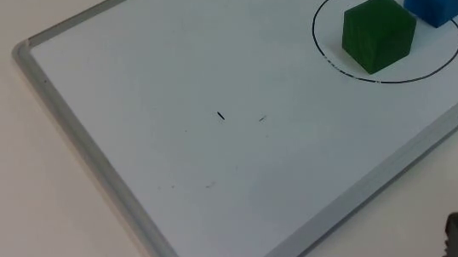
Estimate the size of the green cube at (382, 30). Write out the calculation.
True size ≈ 7.3 cm
Edges: (345, 50), (411, 15)
Size in the image = √((411 - 345)² + (50 - 15)²) = 75 px
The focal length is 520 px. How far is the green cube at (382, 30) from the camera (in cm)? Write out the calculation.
Distance = focal length · true size / size in the image = 520 · 7.3 / 75 = 50.6 cm
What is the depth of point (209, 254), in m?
0.411
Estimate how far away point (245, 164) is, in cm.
46.4
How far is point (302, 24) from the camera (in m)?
0.581
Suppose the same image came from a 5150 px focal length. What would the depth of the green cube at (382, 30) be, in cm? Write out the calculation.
Distance = focal length · true size / size in the image = 5150 · 7.3 / 75 = 501.3 cm
